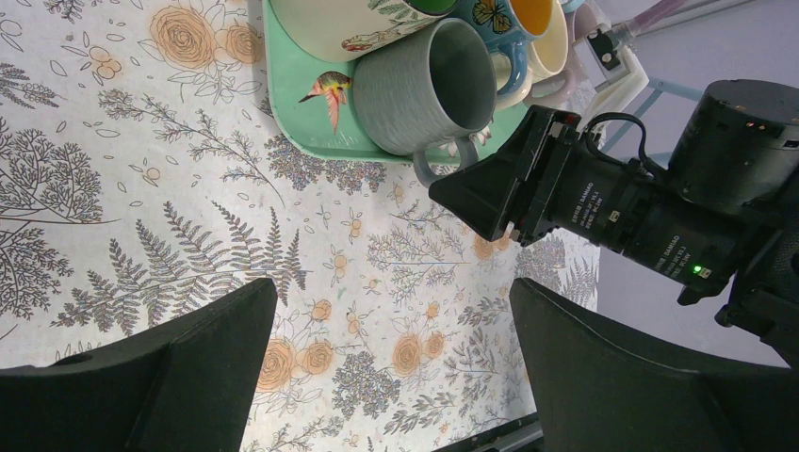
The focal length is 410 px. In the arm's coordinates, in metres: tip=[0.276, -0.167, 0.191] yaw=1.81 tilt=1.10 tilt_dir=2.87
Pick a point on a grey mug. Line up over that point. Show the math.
Grey mug: at (423, 80)
Where the gripper would land: (215, 259)
Error right in the picture ≈ 0.120 m
Error up in the picture ≈ 0.135 m
Picture right, in the arm's axes = (cos(yaw), sin(yaw)) = (cos(1.81), sin(1.81)) = (-0.237, 0.972)
Picture up, in the arm's axes = (-sin(yaw), cos(yaw)) = (-0.972, -0.237)
Move = error right × picture right + error up × picture up = 0.120 × (-0.237, 0.972) + 0.135 × (-0.972, -0.237) = (-0.160, 0.085) m
Target = tip + move = (0.276, -0.167) + (-0.160, 0.085) = (0.116, -0.082) m
Distance to move = √((-0.160)² + 0.085²) = 0.181 m
Already lined up (within 0.02 m)? 0.181 ≥ 0.02, so no
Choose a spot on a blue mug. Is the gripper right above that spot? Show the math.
Blue mug: at (509, 23)
Where the gripper would land: (215, 259)
Error right in the picture ≈ 0.193 m
Error up in the picture ≈ 0.196 m
Picture right, in the arm's axes = (cos(yaw), sin(yaw)) = (cos(1.81), sin(1.81)) = (-0.237, 0.972)
Picture up, in the arm's axes = (-sin(yaw), cos(yaw)) = (-0.972, -0.237)
Move = error right × picture right + error up × picture up = 0.193 × (-0.237, 0.972) + 0.196 × (-0.972, -0.237) = (-0.236, 0.141) m
Target = tip + move = (0.276, -0.167) + (-0.236, 0.141) = (0.040, -0.026) m
Distance to move = √((-0.236)² + 0.141²) = 0.275 m
Lined up (within 0.02 m)? 0.275 ≥ 0.02, so no
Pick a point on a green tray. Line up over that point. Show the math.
Green tray: at (295, 68)
Where the gripper would land: (215, 259)
Error right in the picture ≈ 0.056 m
Error up in the picture ≈ 0.149 m
Picture right, in the arm's axes = (cos(yaw), sin(yaw)) = (cos(1.81), sin(1.81)) = (-0.237, 0.972)
Picture up, in the arm's axes = (-sin(yaw), cos(yaw)) = (-0.972, -0.237)
Move = error right × picture right + error up × picture up = 0.056 × (-0.237, 0.972) + 0.149 × (-0.972, -0.237) = (-0.158, 0.019) m
Target = tip + move = (0.276, -0.167) + (-0.158, 0.019) = (0.118, -0.148) m
Distance to move = √((-0.158)² + 0.019²) = 0.159 m
Already lined up (within 0.02 m)? 0.159 ≥ 0.02, so no
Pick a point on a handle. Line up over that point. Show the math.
Handle: at (514, 49)
Where the gripper would land: (215, 259)
Error right in the picture ≈ 0.212 m
Error up in the picture ≈ 0.182 m
Picture right, in the arm's axes = (cos(yaw), sin(yaw)) = (cos(1.81), sin(1.81)) = (-0.237, 0.972)
Picture up, in the arm's axes = (-sin(yaw), cos(yaw)) = (-0.972, -0.237)
Move = error right × picture right + error up × picture up = 0.212 × (-0.237, 0.972) + 0.182 × (-0.972, -0.237) = (-0.227, 0.163) m
Target = tip + move = (0.276, -0.167) + (-0.227, 0.163) = (0.049, -0.004) m
Distance to move = √((-0.227)² + 0.163²) = 0.279 m
Already lined up (within 0.02 m)? 0.279 ≥ 0.02, so no
